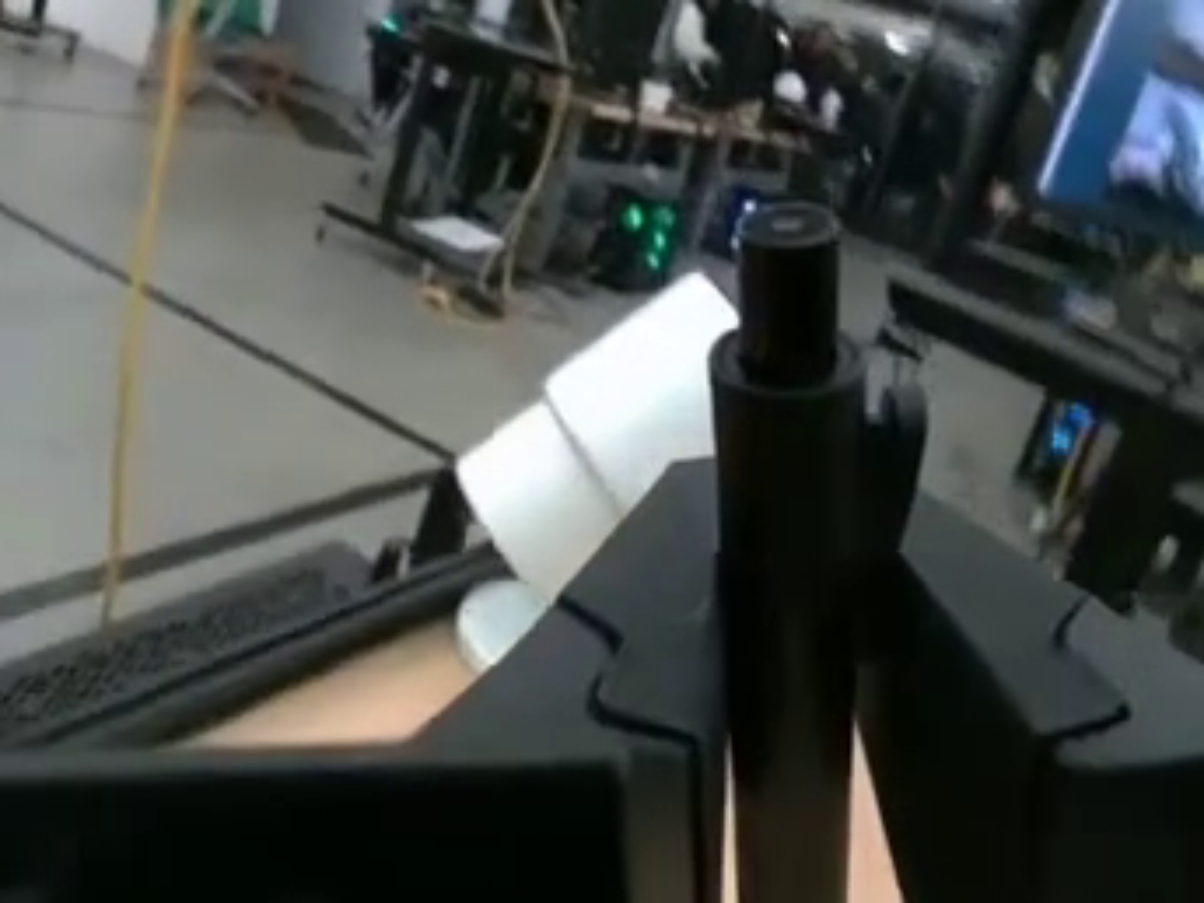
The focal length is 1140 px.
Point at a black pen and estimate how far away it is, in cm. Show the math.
Pixel: (785, 537)
Opposite edges: (719, 558), (855, 558)
Apparent size = 855 − 719 = 136 px
Actual size ≈ 1.0 cm
Distance = focal length × actual size / apparent size = 1140 × 1.0 / 136 = 8.4 cm
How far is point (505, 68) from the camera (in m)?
4.368
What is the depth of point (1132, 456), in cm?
105.4
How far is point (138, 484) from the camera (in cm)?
227.1
